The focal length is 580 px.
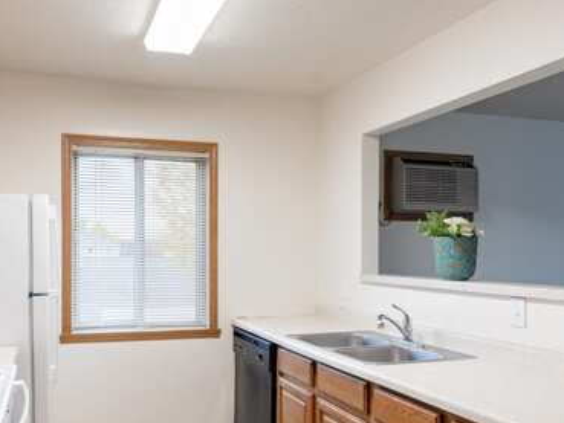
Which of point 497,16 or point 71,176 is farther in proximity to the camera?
point 71,176

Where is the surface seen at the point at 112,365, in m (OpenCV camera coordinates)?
(-1.04, 0.95, 3.41)

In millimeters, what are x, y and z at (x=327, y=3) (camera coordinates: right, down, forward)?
(185, -869, 2499)

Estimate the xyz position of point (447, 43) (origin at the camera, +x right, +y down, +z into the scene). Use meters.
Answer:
(0.76, -0.77, 2.81)

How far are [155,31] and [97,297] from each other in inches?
67.6

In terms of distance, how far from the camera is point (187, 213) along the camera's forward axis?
147 inches

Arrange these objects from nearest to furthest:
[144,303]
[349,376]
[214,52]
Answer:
[349,376] → [214,52] → [144,303]

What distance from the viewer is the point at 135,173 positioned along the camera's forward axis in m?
3.63

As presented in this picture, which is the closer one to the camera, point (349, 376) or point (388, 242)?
point (349, 376)

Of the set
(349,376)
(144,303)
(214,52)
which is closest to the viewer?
(349,376)

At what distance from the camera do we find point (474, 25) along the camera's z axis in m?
2.64

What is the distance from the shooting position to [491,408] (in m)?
1.65

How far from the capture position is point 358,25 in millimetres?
2754

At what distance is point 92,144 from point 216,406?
1.84m

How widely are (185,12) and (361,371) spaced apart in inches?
64.1

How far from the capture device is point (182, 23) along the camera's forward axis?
254cm

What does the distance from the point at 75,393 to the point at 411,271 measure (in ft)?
7.94

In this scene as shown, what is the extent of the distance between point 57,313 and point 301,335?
136 cm

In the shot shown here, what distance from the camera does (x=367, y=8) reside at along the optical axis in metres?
2.57

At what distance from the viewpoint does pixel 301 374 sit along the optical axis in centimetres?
277

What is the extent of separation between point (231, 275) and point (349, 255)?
77cm

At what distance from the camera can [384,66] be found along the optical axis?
10.8 ft
